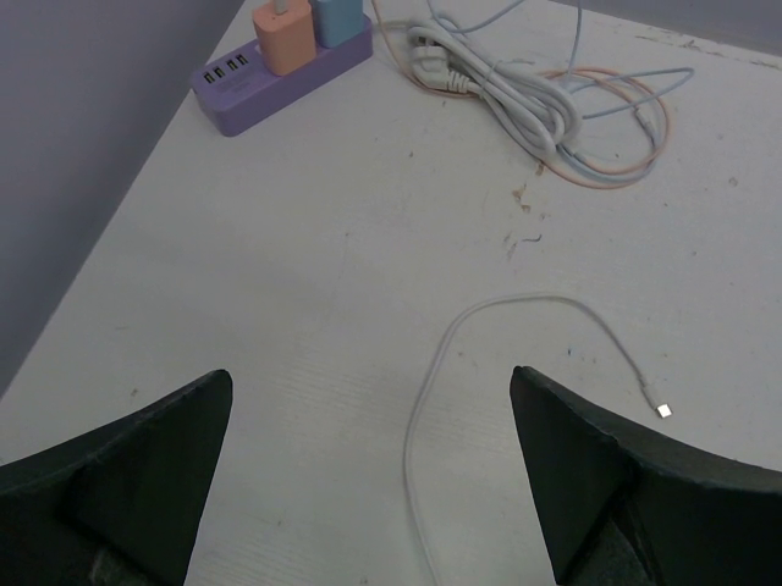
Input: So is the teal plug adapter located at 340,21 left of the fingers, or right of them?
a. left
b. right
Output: a
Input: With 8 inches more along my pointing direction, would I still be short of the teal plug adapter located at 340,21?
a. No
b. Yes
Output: b
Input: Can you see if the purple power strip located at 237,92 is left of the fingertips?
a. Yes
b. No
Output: a
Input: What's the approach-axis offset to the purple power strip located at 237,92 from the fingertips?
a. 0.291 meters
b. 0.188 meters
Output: a
